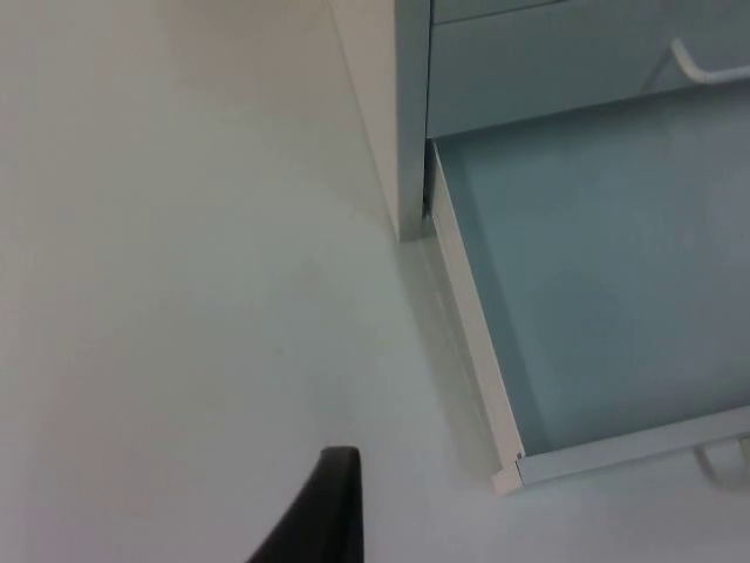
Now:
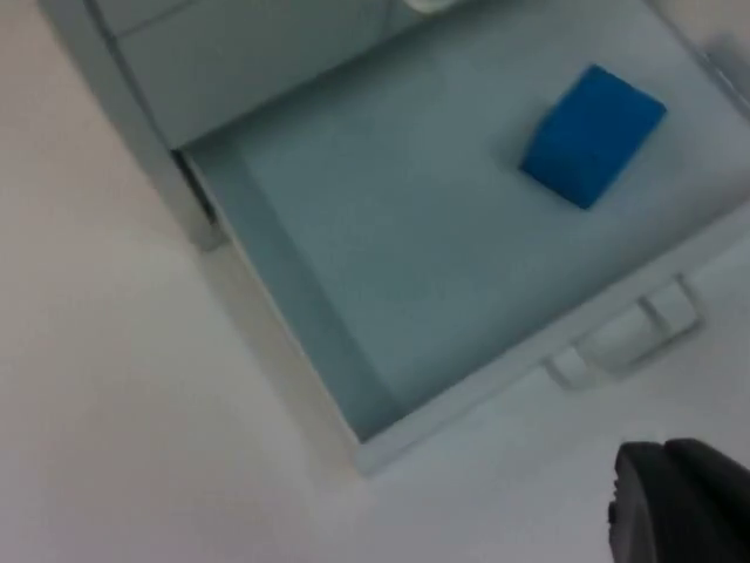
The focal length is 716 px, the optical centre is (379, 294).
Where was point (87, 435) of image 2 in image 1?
[258, 364]
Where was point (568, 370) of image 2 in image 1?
[718, 462]
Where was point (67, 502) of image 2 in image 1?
[225, 415]
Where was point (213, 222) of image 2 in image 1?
[426, 215]
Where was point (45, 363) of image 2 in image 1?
[239, 290]
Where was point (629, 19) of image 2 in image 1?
out of view
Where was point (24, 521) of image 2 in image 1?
[183, 418]
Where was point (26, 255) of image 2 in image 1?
[249, 194]
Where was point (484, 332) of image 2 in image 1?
[646, 399]
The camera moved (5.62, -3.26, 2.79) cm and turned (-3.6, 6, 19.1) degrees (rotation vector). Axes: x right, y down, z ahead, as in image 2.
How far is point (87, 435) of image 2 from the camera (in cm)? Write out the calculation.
In image 1: (258, 364)
Lens distortion: small
With the camera's turn undone = (258, 364) rotated by (3.6, -6, -19.1) degrees = (204, 369)
Disparity in x = 204 − 87 = 117 px
Pixels from centre = 204 − 379 = -175 px
Depth = (focal length × move right − pixels from centre × move ahead) / disparity = (716 × 5.62 − (-175) × 2.79) / 117 = (4023.92 − (-488.25)) / 117 = 4512.17 / 117 = 38.6 cm
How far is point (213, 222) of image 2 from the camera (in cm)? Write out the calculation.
In image 1: (426, 215)
Lens distortion: small
With the camera's turn undone = (426, 215) rotated by (3.6, -6, -19.1) degrees = (316, 171)
Disparity in x = 316 − 213 = 103 px
Pixels from centre = 316 − 379 = -63 px
Depth = (focal length × move right − pixels from centre × move ahead) / disparity = (716 × 5.62 − (-63) × 2.79) / 103 = (4023.92 − (-175.77)) / 103 = 4199.69 / 103 = 40.8 cm
